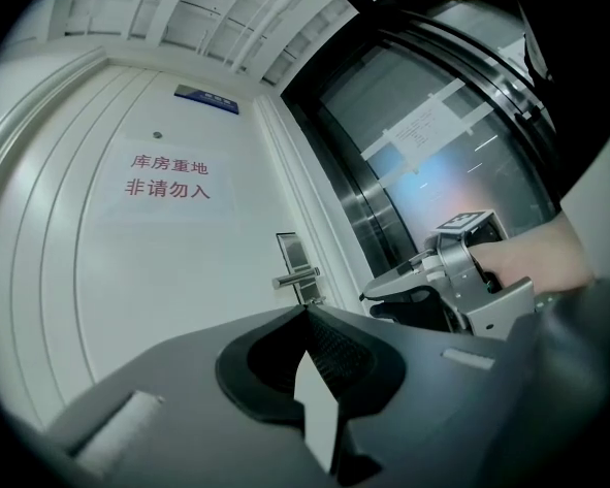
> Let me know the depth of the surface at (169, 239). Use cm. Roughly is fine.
Approx. 24 centimetres
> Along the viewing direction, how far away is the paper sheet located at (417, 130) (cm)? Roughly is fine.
Approx. 54 centimetres
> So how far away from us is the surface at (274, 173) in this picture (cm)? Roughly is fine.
Approx. 53 centimetres
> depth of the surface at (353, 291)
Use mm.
Approx. 456 millimetres
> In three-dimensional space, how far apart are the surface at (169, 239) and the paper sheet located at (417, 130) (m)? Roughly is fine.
Approx. 1.01 metres
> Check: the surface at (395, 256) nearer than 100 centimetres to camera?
Yes
